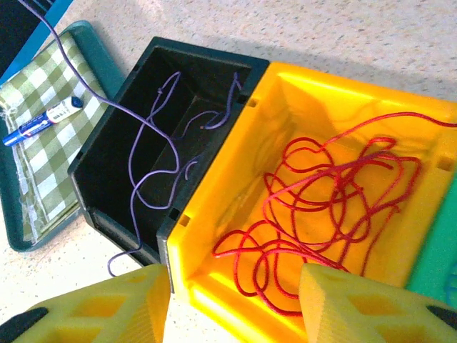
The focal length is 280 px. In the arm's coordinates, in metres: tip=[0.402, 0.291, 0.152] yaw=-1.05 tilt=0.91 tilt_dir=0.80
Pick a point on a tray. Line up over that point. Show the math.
Tray: pixel (13, 232)
Where the gripper would land: (293, 287)
Offset right in the picture ≈ -0.318 m
Offset up in the picture ≈ 0.064 m
Picture right, in the arm's axes = (cos(yaw), sin(yaw)) = (cos(-1.05), sin(-1.05)) = (0.498, -0.867)
Picture up, in the arm's axes = (-sin(yaw), cos(yaw)) = (0.867, 0.498)
Move = offset right · picture right + offset up · picture up = -0.318 · (0.498, -0.867) + 0.064 · (0.867, 0.498) = (-0.103, 0.308) m
New position = tip + move = (0.402, 0.291) + (-0.103, 0.308) = (0.299, 0.599) m
Length of the move = √((-0.103)² + 0.308²) = 0.325 m
Lined up before moving (within 0.02 m)? 0.325 ≥ 0.02, so no
